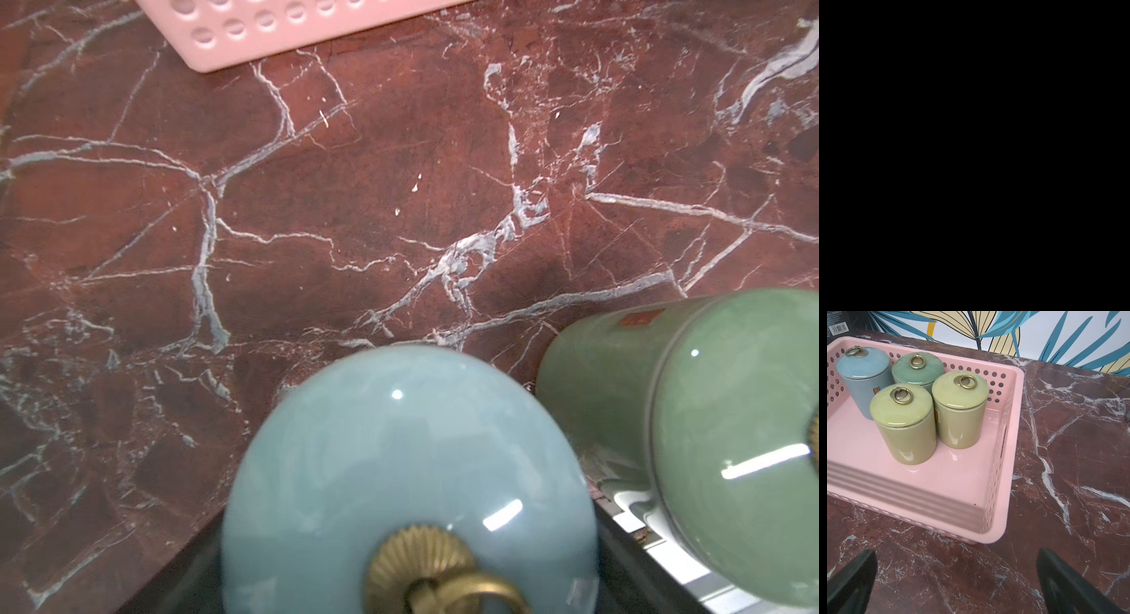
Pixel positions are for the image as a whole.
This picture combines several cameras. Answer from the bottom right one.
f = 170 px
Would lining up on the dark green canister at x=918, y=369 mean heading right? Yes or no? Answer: no
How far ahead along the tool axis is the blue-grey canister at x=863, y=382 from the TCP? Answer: around 8.5 inches
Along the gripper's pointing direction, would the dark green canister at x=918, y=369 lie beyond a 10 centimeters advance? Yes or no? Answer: yes
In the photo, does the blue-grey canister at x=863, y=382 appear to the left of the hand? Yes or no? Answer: yes
